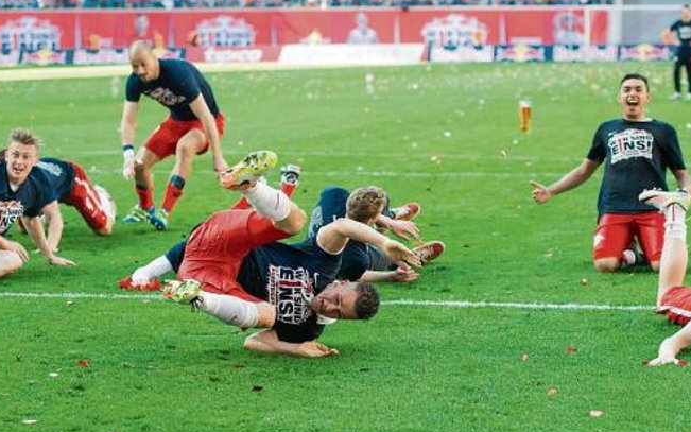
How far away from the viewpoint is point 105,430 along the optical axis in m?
6.56

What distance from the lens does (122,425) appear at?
665 centimetres

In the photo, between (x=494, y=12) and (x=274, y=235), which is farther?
(x=494, y=12)

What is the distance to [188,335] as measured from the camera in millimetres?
8624

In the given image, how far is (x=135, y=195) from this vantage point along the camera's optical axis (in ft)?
50.8

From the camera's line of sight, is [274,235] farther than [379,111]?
No

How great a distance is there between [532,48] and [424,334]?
120ft

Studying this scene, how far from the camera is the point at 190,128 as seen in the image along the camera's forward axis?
14.0 meters

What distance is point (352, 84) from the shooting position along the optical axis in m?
33.9

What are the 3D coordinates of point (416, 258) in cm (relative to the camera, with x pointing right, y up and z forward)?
(38, -23, 734)

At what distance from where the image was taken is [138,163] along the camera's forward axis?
528 inches

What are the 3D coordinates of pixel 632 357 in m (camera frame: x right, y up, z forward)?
(1.63, -0.80, 7.81)

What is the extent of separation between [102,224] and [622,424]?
7.36 meters

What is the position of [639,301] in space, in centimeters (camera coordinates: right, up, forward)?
(203, -59, 947)

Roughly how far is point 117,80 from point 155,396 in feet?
96.3

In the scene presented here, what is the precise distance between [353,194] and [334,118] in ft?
54.5

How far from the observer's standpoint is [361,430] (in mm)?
6495

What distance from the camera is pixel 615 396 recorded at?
697 centimetres

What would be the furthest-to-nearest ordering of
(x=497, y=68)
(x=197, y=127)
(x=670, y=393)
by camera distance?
1. (x=497, y=68)
2. (x=197, y=127)
3. (x=670, y=393)

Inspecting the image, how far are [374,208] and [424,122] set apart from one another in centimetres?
1566

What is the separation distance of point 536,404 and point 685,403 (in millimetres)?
732

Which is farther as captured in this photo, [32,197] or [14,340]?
[32,197]

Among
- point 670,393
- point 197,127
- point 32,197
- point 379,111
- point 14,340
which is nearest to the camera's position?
point 670,393
